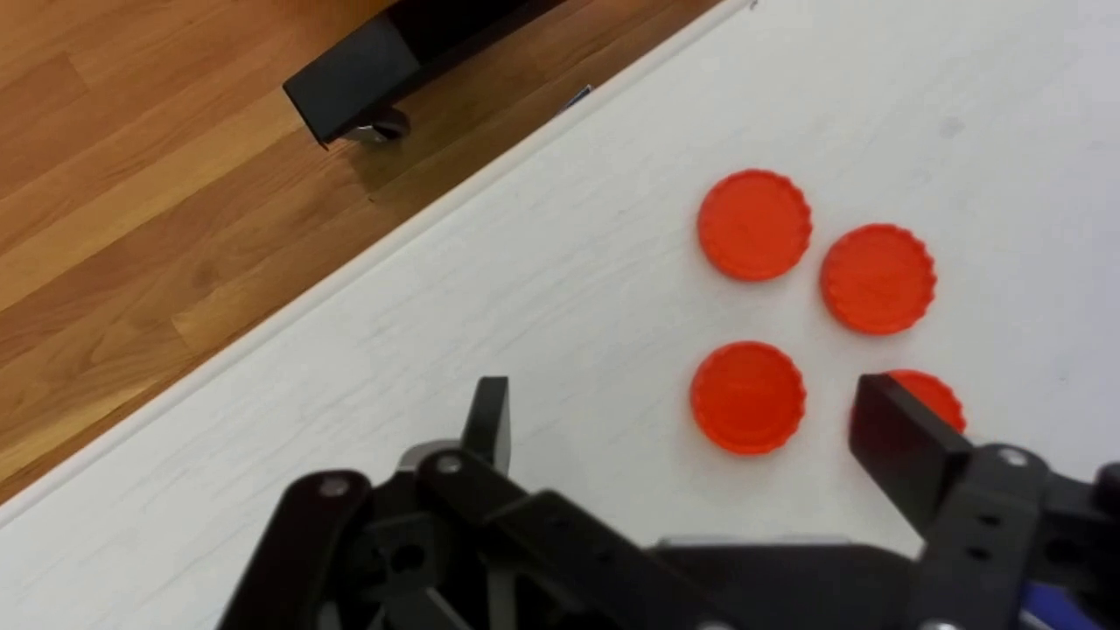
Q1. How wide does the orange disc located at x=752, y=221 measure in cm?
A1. About 3 centimeters, judging by the image.

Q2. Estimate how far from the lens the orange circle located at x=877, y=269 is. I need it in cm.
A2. 18 centimeters from the camera.

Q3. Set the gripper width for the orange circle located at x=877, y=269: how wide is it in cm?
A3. roughly 3 centimeters

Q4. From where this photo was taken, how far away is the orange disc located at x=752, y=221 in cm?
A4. Looks like 18 centimeters.

